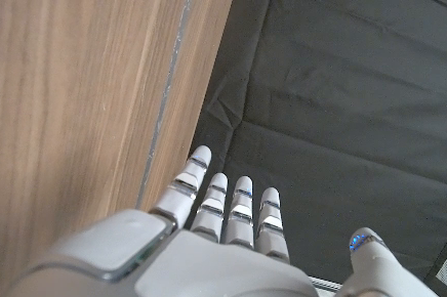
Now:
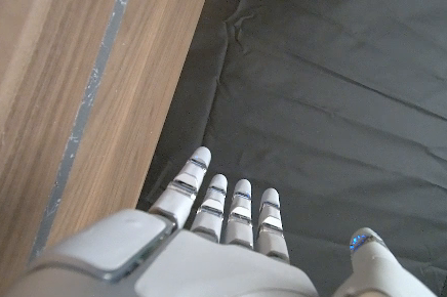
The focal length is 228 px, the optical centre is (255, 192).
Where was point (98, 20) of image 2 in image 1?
out of view
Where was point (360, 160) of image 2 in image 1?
[405, 79]
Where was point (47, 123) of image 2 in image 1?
[170, 20]
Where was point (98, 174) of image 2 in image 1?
[185, 74]
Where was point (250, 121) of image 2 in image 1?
[300, 36]
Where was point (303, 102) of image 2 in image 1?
[355, 15]
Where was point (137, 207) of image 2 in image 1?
[199, 117]
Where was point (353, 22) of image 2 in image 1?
out of view
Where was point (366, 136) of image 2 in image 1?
[416, 54]
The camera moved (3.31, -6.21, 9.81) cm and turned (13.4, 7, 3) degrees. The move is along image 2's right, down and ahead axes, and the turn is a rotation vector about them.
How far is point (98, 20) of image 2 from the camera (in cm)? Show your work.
Same point in image 1: out of view, so can't triangulate
Estimated depth ≈ 21.6 cm
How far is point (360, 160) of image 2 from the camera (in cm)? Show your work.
Same point in image 1: (405, 79)
Lens distortion: small, but non-square pixels can throw off triangulation
Estimated depth ≈ 58.0 cm
